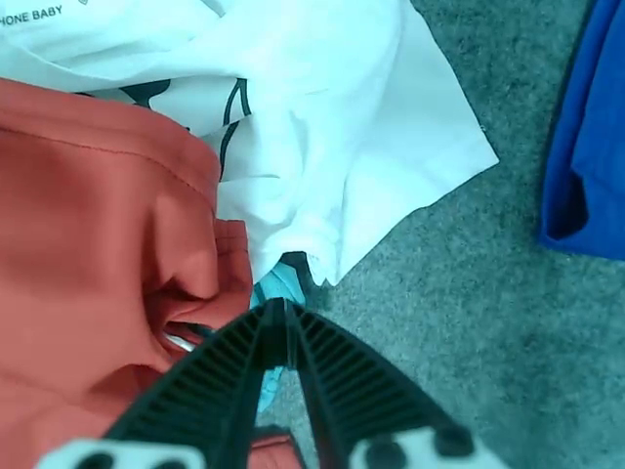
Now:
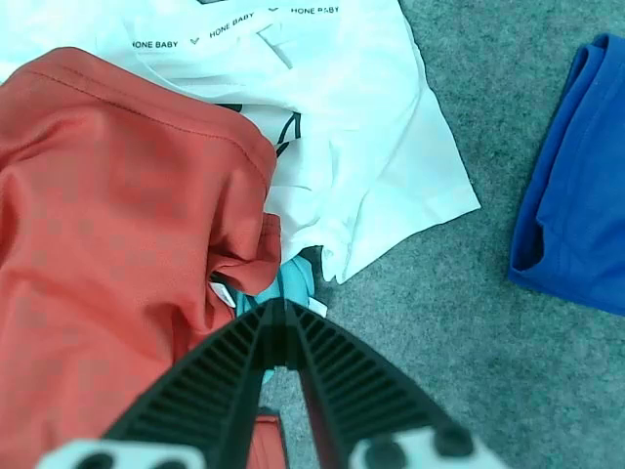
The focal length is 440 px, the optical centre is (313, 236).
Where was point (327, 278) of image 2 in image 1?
[318, 283]
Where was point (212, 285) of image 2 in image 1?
[170, 338]
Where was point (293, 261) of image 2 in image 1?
[273, 272]
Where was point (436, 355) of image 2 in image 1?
[460, 342]
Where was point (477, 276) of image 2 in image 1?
[501, 245]
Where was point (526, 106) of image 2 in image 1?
[549, 12]
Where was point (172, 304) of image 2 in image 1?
[125, 368]
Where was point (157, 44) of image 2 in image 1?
[35, 14]
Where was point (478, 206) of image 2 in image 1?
[494, 161]
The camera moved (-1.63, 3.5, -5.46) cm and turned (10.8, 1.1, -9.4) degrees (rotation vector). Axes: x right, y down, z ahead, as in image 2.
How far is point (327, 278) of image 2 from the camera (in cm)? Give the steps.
Same point in image 1: (318, 283)
Lens distortion: small
Corrected for the turn = (318, 283) rotated by (-10.8, -1.1, 9.4) degrees = (295, 369)
Parallax in y = 369 - 278 = 91 px
Pixels from centre = 369 - 236 = 133 px
Depth = (focal length · move down - pixels from centre · move ahead) / parallax = (440 · 3.5 - 133 · (-5.46)) / 91 = (1540 - (-726.18)) / 91 = 2266.18 / 91 = 24.9 cm
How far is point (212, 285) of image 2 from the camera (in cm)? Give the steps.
Same point in image 1: (170, 338)
Lens distortion: small
Corrected for the turn = (170, 338) rotated by (-10.8, -1.1, 9.4) degrees = (129, 403)
Parallax in y = 403 - 285 = 118 px
Pixels from centre = 403 - 236 = 167 px
Depth = (focal length · move down - pixels from centre · move ahead) / parallax = (440 · 3.5 - 167 · (-5.46)) / 118 = (1540 - (-911.82)) / 118 = 2451.82 / 118 = 20.8 cm
